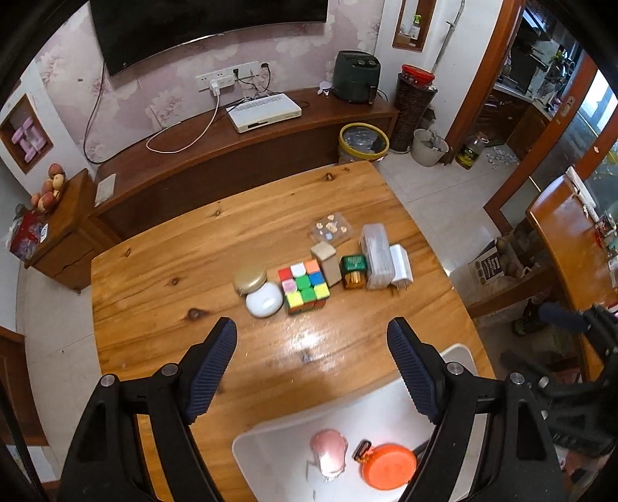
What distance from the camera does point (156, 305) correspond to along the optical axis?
321 mm

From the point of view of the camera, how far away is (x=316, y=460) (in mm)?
227

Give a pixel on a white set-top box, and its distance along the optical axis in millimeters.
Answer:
(264,112), 939 millimeters

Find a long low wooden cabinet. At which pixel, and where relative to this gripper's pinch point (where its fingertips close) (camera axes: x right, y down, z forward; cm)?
(247, 154), offset (-28.7, -51.1, 85.6)

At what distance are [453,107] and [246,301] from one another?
1.654m

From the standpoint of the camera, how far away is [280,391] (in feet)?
0.936

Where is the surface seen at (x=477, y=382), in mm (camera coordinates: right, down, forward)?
(61, 45, 61)

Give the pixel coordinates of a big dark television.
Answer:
[208, 30]

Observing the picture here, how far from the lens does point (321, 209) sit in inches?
16.36

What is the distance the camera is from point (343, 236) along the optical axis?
370mm

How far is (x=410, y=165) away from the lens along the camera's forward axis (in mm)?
1400

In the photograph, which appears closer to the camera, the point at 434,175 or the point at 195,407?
the point at 195,407

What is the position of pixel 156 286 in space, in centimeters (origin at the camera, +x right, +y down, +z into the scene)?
(-25.6, 4.7, 33.5)

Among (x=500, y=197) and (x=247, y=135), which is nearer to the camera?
(x=247, y=135)

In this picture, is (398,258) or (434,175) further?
(434,175)

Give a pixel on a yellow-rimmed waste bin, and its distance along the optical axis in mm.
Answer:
(363,142), 1078 mm

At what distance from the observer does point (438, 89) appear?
3.598 feet

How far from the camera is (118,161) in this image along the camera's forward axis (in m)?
0.868

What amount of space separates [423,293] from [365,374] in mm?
162

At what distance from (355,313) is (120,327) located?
15.53 inches

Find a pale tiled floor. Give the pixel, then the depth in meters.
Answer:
(436,192), 1.316 meters

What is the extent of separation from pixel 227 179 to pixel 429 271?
1011mm
